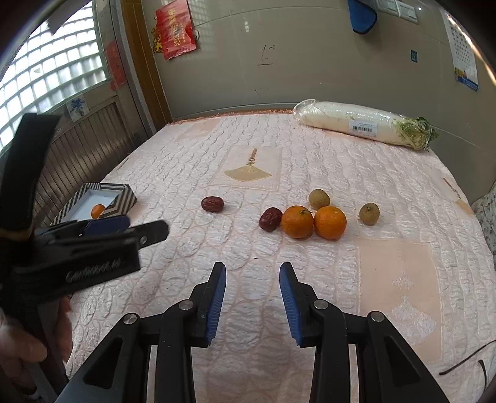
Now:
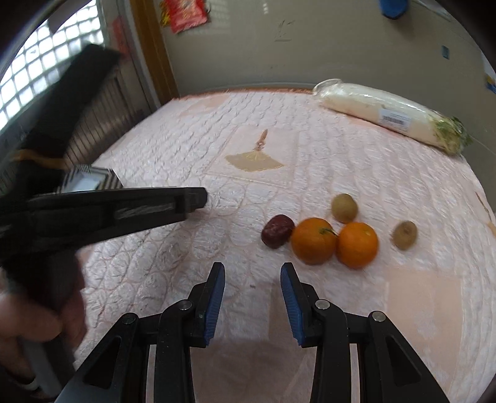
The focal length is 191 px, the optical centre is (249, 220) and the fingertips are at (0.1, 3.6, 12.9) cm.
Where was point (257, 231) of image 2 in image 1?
[255, 221]
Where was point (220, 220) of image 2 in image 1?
[226, 217]
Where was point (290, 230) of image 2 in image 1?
[280, 216]
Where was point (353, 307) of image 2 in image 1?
[332, 269]
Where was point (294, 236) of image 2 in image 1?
[282, 219]
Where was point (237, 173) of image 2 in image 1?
[235, 183]
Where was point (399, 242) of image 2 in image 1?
[365, 219]
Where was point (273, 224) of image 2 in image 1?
[267, 213]
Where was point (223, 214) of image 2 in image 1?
[228, 213]
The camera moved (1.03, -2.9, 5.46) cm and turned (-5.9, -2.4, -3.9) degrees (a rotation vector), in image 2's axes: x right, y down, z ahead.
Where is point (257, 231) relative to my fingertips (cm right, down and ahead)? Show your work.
In image 1: (255, 221)
Lens distortion: small
With the camera's turn undone = (255, 221) rotated by (5.9, 2.4, 3.9) degrees = (264, 202)
Disparity in y = 202 - 231 = -29 px
Pixels from centre = 202 - 220 = -18 px
Depth = (focal length * move down - pixels from centre * move ahead) / disparity = (191 * (-2.9) - (-18) * 5.46) / (-29) = (-553.9 - (-98.28)) / (-29) = -455.62 / (-29) = 15.7 cm
Right of the camera = (x - centre x) * depth / focal length = (257 - 249) * 15.7 / 191 = 0.7 cm
Down from the camera = (y - centre y) * depth / focal length = (231 - 220) * 15.7 / 191 = 0.9 cm
From the fingertips = (right, down, depth) - fingertips = (0.7, 0.9, 15.7) - (0.1, 3.6, 12.9) = (0.6, -2.7, 2.8) cm
Between the fingers? no
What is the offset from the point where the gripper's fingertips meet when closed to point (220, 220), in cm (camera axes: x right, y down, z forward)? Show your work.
In image 1: (226, 217)
Lens distortion: small
With the camera's turn undone = (226, 217) rotated by (5.9, 2.4, 3.9) degrees = (235, 196)
Disparity in y = 196 - 220 = -24 px
Pixels from centre = 196 - 220 = -24 px
Depth = (focal length * move down - pixels from centre * move ahead) / disparity = (191 * (-2.9) - (-24) * 5.46) / (-24) = (-553.9 - (-131.04)) / (-24) = -422.86 / (-24) = 17.6 cm
Right of the camera = (x - centre x) * depth / focal length = (220 - 249) * 17.6 / 191 = -2.7 cm
Down from the camera = (y - centre y) * depth / focal length = (220 - 220) * 17.6 / 191 = 0.0 cm
From the fingertips = (right, down, depth) - fingertips = (-2.7, 0.0, 17.6) - (0.1, 3.6, 12.9) = (-2.8, -3.6, 4.7) cm
Between the fingers? no
